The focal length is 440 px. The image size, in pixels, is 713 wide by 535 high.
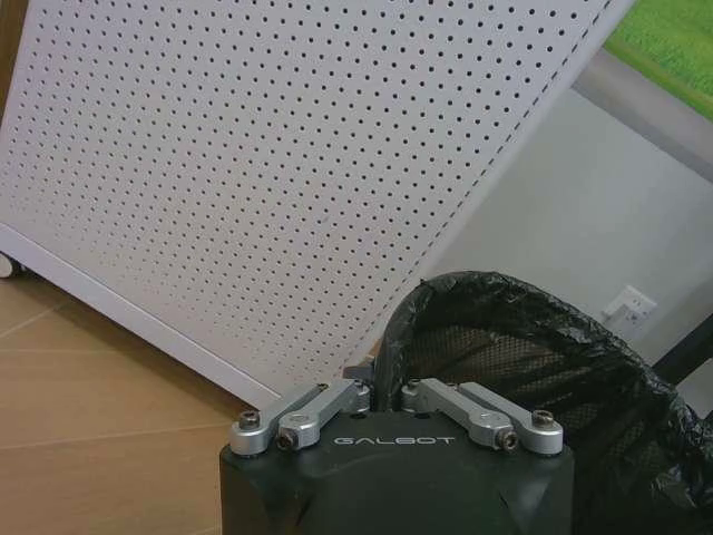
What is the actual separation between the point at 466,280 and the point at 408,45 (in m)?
0.280

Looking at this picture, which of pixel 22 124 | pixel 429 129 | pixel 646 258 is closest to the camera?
pixel 429 129

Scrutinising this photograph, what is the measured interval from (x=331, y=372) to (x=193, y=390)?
235 millimetres

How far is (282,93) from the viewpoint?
469 millimetres

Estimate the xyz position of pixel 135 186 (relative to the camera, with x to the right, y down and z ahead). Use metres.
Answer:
(-0.273, -0.108, 0.537)

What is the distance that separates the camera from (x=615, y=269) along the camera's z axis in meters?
0.988

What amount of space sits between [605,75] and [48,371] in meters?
1.073

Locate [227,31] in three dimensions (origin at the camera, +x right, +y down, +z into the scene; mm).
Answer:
(-136, -255, 457)

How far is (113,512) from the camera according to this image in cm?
48.0

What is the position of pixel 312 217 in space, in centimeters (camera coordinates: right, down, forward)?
(-5.2, -6.6, 51.2)

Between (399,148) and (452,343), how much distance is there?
255 mm

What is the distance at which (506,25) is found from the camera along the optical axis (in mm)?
413

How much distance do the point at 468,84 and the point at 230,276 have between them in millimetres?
355

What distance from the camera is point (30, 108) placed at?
1.727ft

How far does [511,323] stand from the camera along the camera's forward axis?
0.290m

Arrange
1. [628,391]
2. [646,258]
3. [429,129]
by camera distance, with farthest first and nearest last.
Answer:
[646,258] > [429,129] > [628,391]

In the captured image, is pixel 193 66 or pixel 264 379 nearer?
pixel 193 66

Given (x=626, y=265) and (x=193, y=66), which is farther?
(x=626, y=265)

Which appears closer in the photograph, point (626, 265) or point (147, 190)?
point (147, 190)

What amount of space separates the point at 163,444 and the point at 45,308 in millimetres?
274

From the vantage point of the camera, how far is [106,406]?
0.571 m

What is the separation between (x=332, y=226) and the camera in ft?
1.680

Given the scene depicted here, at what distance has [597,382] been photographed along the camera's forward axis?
0.286 meters
